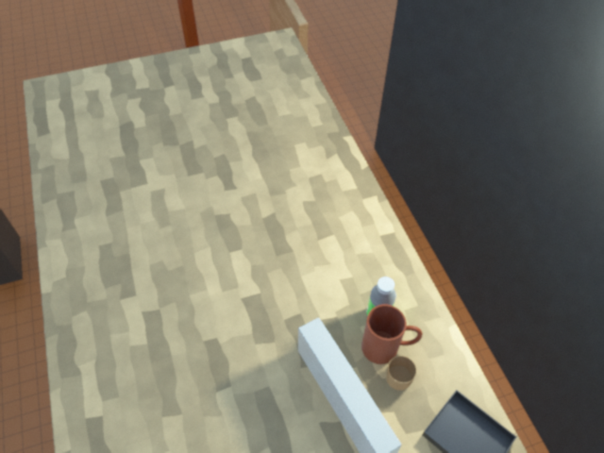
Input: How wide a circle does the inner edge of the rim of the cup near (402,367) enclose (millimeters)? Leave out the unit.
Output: 51
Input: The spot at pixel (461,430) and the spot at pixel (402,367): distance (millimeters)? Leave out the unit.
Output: 150
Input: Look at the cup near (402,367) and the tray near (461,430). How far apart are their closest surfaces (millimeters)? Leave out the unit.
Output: 67
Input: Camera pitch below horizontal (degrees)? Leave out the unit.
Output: 54
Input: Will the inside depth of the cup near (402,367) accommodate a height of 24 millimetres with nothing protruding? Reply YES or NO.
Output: YES
